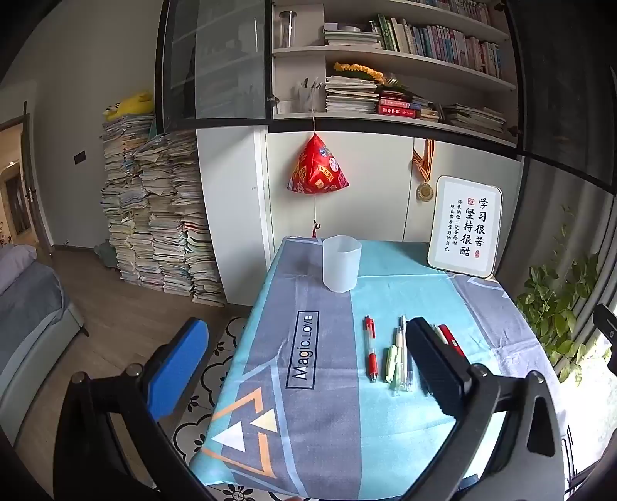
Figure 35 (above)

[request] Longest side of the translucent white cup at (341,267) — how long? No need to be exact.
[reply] 0.12 meters
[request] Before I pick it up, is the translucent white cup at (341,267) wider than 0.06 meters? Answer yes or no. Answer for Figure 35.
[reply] Yes
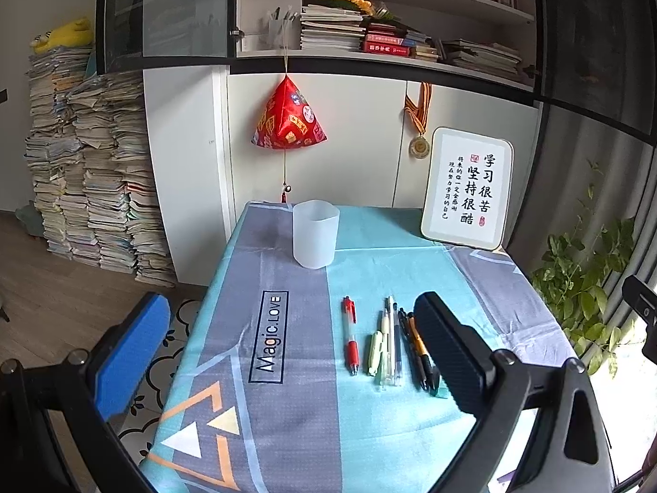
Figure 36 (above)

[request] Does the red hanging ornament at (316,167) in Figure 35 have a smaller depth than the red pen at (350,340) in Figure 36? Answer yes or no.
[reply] No
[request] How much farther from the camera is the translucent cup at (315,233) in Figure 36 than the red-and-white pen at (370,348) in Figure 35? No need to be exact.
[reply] 0.11 meters
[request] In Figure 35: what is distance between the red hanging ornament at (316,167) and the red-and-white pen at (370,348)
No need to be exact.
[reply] 0.52 meters
